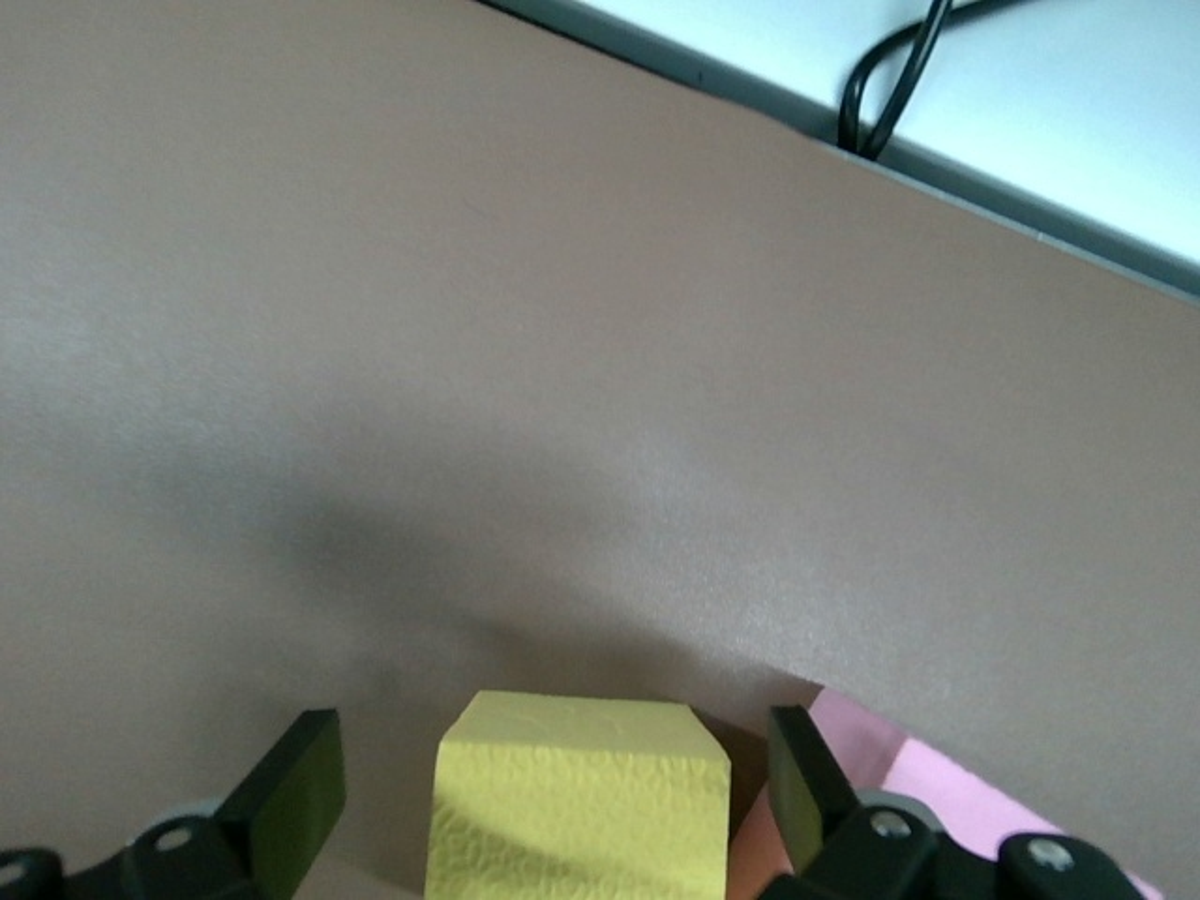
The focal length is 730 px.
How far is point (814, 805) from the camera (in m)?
0.115
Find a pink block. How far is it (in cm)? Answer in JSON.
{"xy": [900, 769], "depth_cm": 17.2}
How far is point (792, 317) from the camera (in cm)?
22.3
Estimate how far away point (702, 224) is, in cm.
22.8
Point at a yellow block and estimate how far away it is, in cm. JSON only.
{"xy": [578, 797], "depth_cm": 14.2}
